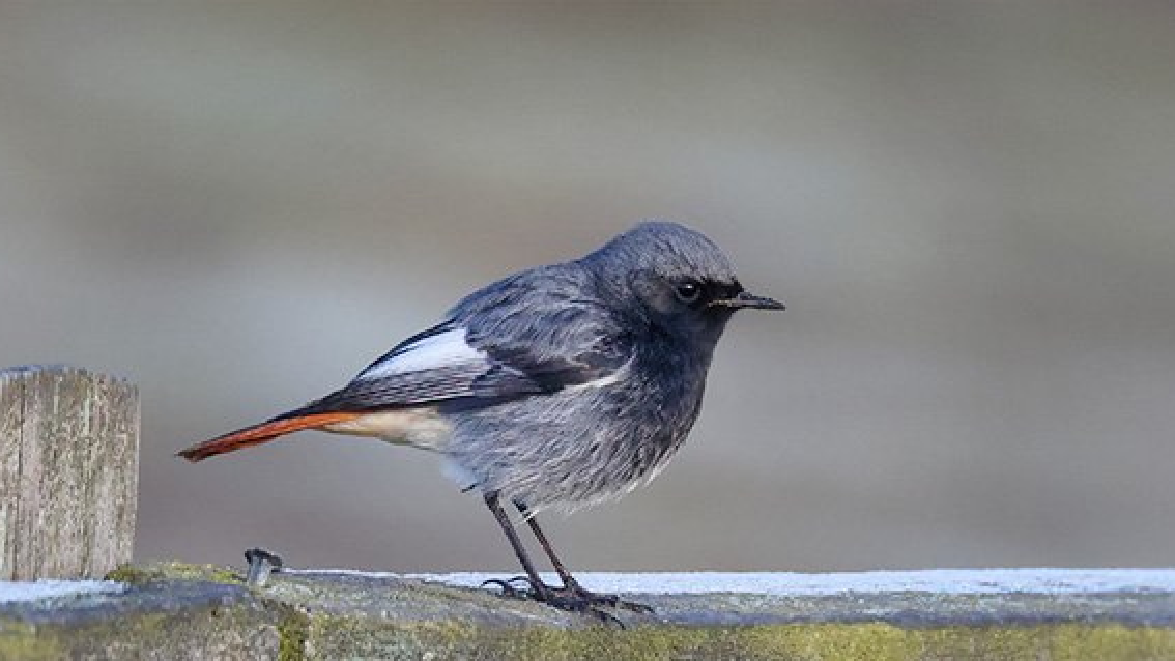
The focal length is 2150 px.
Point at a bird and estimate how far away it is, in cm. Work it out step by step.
Position in the image: (548, 384)
Edges: (187, 458), (776, 301)
Size in pixels = sqrt((776 - 187)^2 + (458 - 301)^2) = 610 px
Physical size ≈ 13.6 cm
Depth = focal length * physical size / size in pixels = 2150 * 13.6 / 610 = 47.9 cm
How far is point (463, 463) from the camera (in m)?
0.48
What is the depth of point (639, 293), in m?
0.50
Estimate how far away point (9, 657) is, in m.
0.31
